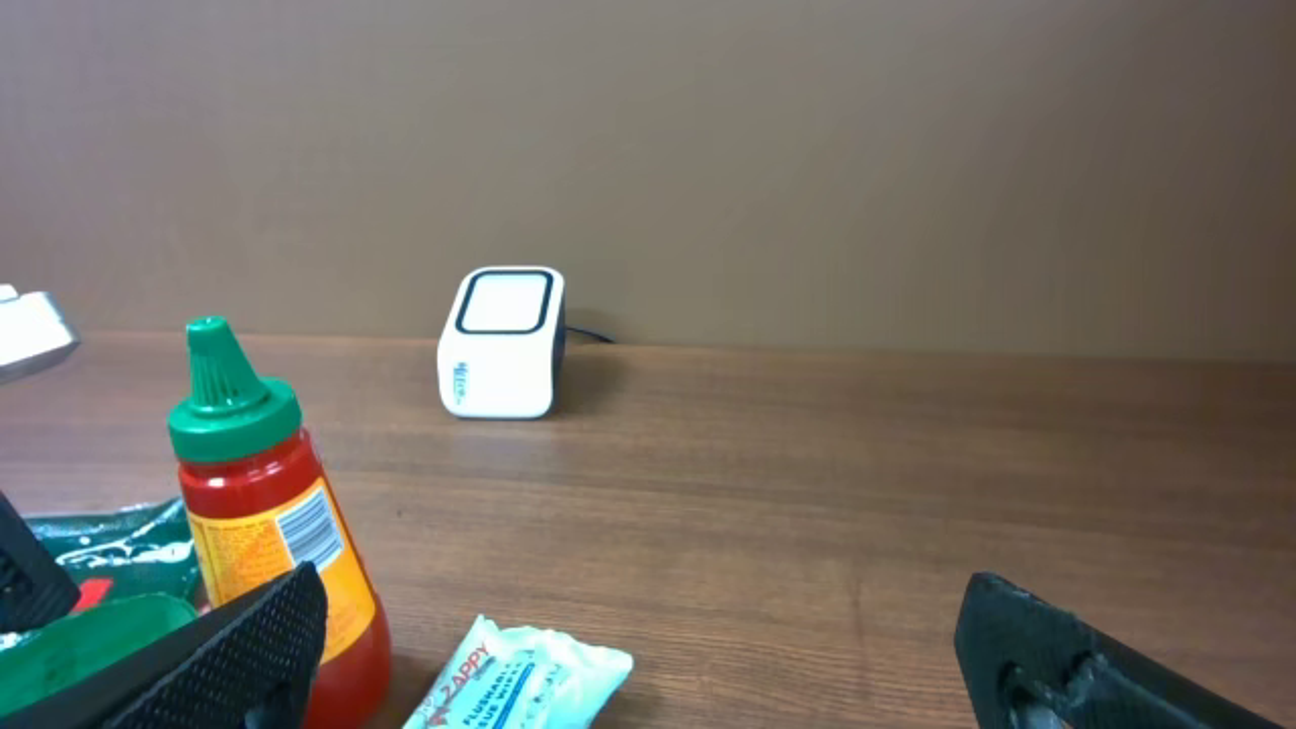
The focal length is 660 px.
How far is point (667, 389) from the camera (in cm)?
55.8
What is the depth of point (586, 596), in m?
0.347
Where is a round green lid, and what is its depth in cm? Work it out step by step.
Position in the image: (235, 416)
Opposite edges: (214, 316), (242, 456)
Size in pixels = sqrt((242 - 214)^2 + (456 - 316)^2) = 143 px
Physical size ≈ 4.9 cm
Depth = focal length * physical size / size in pixels = 660 * 4.9 / 143 = 22.6 cm
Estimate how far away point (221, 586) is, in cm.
23.5
